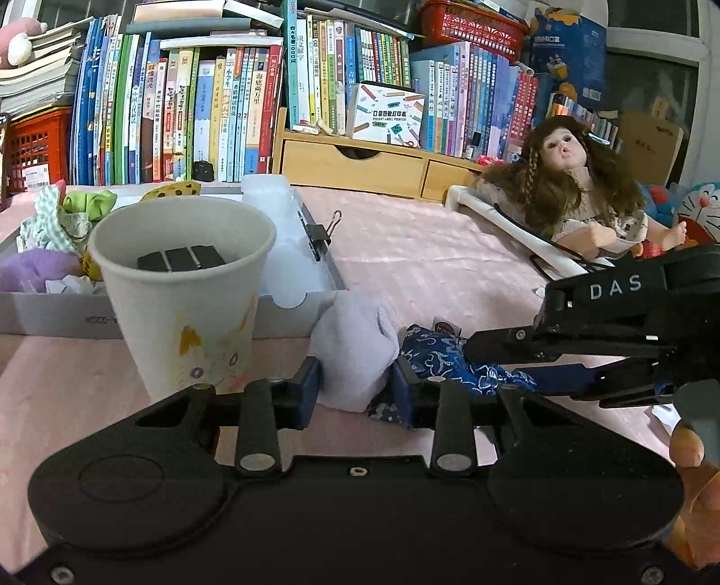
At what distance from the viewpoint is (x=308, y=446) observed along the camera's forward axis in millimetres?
142

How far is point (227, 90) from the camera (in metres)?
0.440

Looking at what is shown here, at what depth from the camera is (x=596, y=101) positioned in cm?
49.7

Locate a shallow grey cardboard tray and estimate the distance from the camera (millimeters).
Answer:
(279,311), 190 millimeters

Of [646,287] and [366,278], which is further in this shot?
[366,278]

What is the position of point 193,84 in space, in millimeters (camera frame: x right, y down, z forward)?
(-257, -312, 413)

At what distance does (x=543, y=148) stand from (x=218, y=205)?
433 millimetres

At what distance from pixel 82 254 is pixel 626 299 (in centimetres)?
32.3

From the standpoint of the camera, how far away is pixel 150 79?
37.9cm

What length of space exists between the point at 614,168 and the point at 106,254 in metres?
0.510

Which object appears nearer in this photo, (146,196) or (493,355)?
(493,355)

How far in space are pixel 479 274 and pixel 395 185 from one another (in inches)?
10.44

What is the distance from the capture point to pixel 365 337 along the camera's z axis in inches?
5.07

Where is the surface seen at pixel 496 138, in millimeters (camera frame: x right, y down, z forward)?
(274, -286, 582)

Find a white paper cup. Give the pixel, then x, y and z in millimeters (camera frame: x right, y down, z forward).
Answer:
(185,306), at (-54, 7, 95)

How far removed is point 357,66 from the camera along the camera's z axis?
49.1cm

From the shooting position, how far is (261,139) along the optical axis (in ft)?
1.540

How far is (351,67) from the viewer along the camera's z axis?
0.488m

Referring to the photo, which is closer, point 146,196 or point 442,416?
point 442,416
